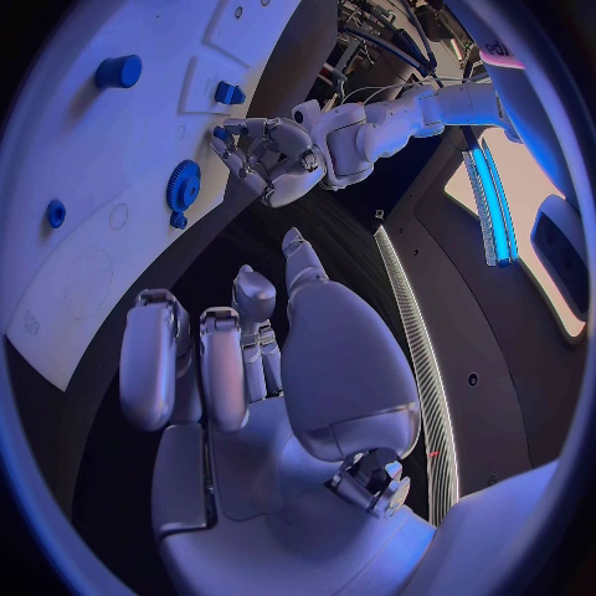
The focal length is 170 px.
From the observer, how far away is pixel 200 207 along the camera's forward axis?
0.887ft

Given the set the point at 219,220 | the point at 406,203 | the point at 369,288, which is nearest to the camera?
the point at 219,220

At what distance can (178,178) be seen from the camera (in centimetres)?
15.8

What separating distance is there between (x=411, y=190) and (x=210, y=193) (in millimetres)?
3247

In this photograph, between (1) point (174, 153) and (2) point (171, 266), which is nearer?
(1) point (174, 153)

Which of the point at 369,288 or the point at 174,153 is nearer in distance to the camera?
the point at 174,153

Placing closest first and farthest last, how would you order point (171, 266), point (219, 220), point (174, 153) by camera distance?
point (174, 153), point (171, 266), point (219, 220)

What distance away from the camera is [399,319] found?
1.804 metres

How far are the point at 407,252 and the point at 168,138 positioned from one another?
2.695m

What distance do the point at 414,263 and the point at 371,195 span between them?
122.7cm

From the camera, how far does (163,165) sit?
0.132 meters

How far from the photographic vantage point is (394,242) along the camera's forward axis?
93.95 inches

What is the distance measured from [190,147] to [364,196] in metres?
2.988

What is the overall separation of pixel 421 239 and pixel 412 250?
185 mm

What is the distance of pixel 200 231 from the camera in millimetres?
321

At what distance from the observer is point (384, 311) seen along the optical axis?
1.572m

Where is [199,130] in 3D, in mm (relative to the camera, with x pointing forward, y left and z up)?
(155, 123, 174)

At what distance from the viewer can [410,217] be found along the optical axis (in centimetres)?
216.4

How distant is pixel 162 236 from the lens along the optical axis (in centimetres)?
19.1

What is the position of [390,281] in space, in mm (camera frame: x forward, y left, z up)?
(2231, -1439, 190)

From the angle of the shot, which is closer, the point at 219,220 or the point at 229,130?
the point at 229,130

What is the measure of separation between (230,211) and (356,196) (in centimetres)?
270.2

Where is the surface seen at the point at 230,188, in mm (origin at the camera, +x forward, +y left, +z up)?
(365, 158, 218)
